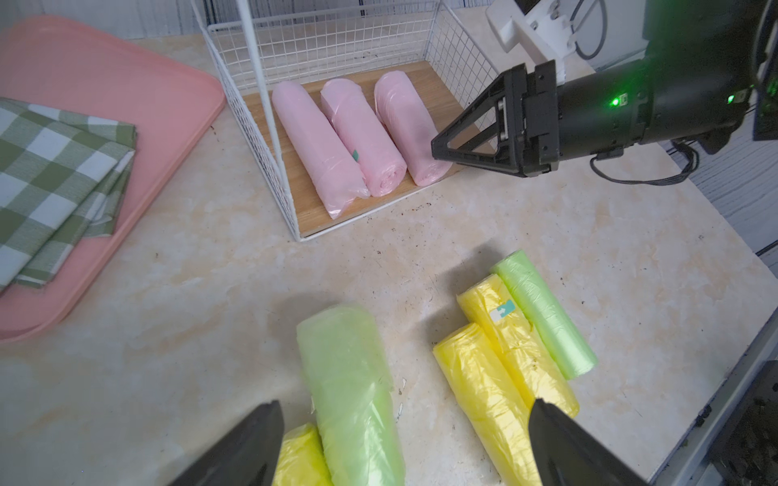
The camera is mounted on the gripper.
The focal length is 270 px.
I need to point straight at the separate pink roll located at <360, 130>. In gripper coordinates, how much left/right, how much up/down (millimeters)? Move the gripper 39 millimeters left and 70 millimeters up.
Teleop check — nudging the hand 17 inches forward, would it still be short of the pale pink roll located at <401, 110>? no
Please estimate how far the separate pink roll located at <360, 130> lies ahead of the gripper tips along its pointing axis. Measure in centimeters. Around 24.9 centimeters to go.
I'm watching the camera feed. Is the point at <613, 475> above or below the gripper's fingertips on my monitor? The point at <613, 475> appears below the gripper's fingertips in the shot.
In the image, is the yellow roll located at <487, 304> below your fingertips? No.
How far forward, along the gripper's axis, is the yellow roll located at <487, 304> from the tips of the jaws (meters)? It's 0.149 meters.
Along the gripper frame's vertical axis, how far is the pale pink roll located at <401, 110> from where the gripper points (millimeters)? For the arm to point straight at the pale pink roll located at <401, 110>, its up/down shift in the end effector's frame is 88 millimeters up.
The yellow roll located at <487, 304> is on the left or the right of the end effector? It's right for the yellow roll located at <487, 304>.
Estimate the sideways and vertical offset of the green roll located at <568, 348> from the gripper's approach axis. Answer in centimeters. The in-plane displacement from the gripper axis to the green roll located at <568, 348> amounts to 16.3 centimeters right and 10.3 centimeters down.
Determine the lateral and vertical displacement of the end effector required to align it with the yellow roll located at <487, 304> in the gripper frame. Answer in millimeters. The alignment correction needed for the yellow roll located at <487, 304> in the tool frame is 84 millimeters right and 66 millimeters down.
